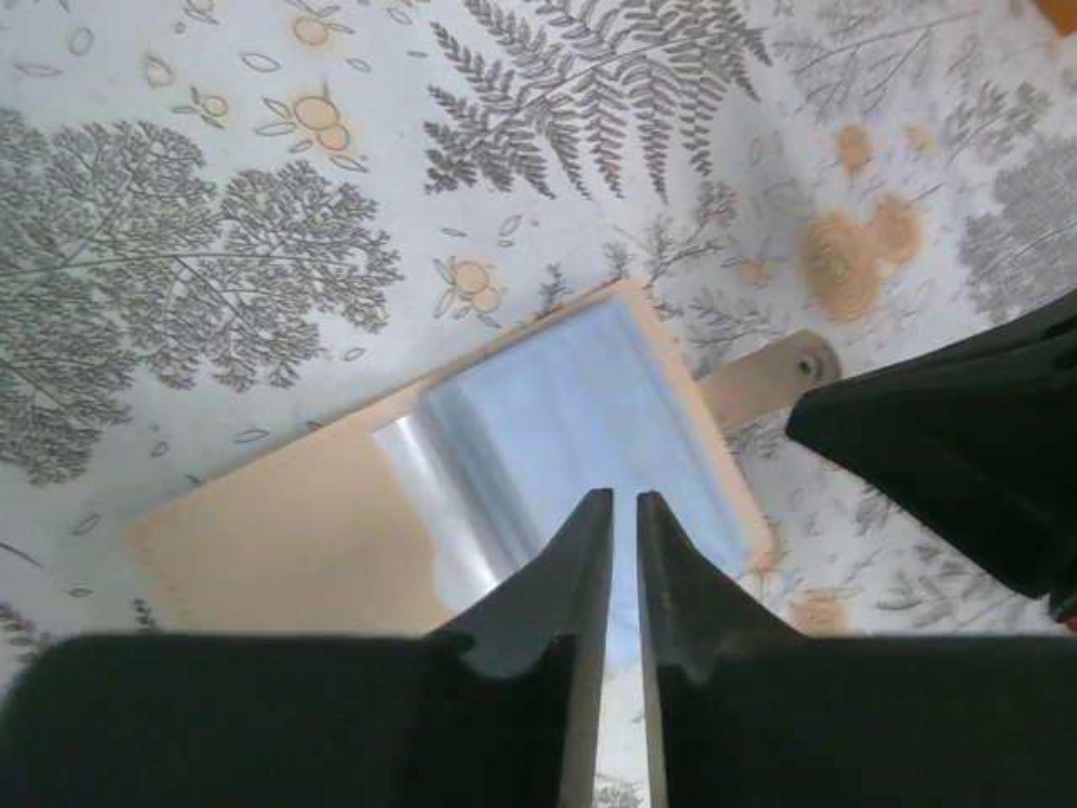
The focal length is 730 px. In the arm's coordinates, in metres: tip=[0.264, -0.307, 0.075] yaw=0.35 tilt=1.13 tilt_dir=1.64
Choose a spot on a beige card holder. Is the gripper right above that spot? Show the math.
Beige card holder: pixel (288, 551)
Going straight down, the gripper lands at: (503, 513)
Gap right in the image ~ -0.056 m
Gap up in the image ~ -0.011 m
Image right, in the arm's axes = (cos(yaw), sin(yaw)) = (cos(0.35), sin(0.35)) = (0.939, 0.343)
Image up, in the arm's axes = (-sin(yaw), cos(yaw)) = (-0.343, 0.939)
Move = gap right * image right + gap up * image up = -0.056 * (0.939, 0.343) + (-0.011) * (-0.343, 0.939) = (-0.049, -0.030) m
Target = tip + move = (0.264, -0.307) + (-0.049, -0.030) = (0.215, -0.337) m
Distance to move = sqrt((-0.049)**2 + (-0.030)**2) = 0.057 m
Lined up (within 0.02 m)? 0.057 >= 0.02, so no
